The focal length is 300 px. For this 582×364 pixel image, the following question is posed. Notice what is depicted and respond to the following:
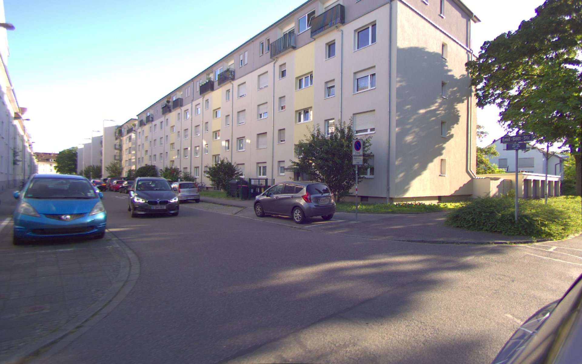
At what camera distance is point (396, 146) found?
1782 cm

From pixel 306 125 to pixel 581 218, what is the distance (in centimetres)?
1686

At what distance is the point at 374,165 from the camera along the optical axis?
19281mm

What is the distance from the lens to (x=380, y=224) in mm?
10654

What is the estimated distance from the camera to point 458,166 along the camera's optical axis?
76.4 feet

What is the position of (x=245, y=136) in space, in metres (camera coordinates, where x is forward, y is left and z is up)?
(31.20, 4.34, 4.14)

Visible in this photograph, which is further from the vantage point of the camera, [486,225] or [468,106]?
[468,106]

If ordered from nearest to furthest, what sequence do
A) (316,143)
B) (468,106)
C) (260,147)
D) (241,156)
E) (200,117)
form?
(316,143)
(468,106)
(260,147)
(241,156)
(200,117)

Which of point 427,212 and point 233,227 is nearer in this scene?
point 233,227

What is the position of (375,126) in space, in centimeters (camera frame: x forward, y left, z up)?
(1923, -562, 320)

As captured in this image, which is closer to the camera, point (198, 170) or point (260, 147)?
point (260, 147)

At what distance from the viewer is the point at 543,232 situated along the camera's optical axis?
880 centimetres

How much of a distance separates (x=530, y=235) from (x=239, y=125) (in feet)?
89.0

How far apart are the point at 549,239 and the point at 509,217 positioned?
116 centimetres

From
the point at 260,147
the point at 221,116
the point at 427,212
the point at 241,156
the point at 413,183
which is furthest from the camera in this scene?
the point at 221,116

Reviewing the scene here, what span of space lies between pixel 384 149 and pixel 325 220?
8814mm

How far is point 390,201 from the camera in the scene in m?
18.1

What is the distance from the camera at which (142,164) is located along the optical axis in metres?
63.0

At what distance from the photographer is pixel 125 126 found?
253 feet

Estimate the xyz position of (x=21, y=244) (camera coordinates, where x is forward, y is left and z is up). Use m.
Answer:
(6.35, 5.62, -1.34)

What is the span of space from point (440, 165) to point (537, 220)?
43.1 ft

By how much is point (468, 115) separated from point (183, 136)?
36398mm

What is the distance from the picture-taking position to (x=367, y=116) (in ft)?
64.5
